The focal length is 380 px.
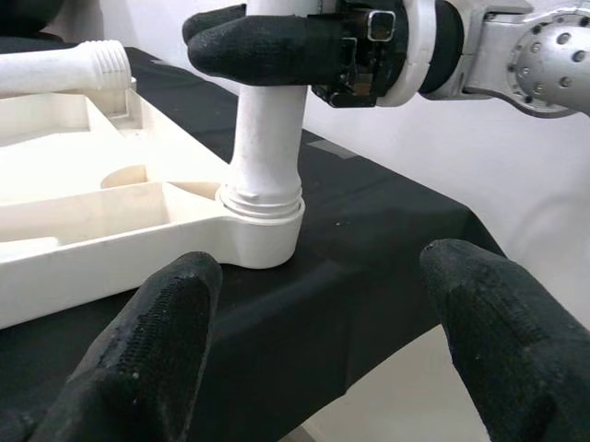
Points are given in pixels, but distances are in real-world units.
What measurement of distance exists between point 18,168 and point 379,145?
0.37 m

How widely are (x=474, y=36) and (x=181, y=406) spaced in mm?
226

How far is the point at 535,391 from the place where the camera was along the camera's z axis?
0.06 m

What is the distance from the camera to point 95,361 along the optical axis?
0.199ft

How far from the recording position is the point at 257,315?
22.3 centimetres

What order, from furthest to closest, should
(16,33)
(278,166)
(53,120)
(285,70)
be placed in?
(16,33)
(53,120)
(278,166)
(285,70)

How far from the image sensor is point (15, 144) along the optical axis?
1.158ft

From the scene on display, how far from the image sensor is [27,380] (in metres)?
0.16

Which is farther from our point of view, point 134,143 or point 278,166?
point 134,143

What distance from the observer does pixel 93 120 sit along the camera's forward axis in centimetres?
38.2

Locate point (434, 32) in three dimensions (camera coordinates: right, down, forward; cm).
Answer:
(6.4, -8.8, 17.7)

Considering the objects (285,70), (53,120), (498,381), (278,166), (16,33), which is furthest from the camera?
(16,33)

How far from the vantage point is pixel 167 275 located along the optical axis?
83 mm

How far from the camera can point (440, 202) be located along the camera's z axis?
0.39m

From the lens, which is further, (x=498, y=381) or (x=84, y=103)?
(x=84, y=103)

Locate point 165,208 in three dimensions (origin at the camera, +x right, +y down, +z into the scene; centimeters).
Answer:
(-8.9, -0.8, 25.4)

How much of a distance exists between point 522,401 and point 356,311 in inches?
8.54

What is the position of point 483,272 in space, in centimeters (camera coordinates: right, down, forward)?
(3.8, 1.1, 7.7)

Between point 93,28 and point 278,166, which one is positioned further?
point 93,28

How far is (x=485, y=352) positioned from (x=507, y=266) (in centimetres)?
1.8

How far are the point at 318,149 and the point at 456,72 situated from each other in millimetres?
267

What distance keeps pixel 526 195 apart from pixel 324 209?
7.99 inches

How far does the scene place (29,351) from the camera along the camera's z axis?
0.570 feet
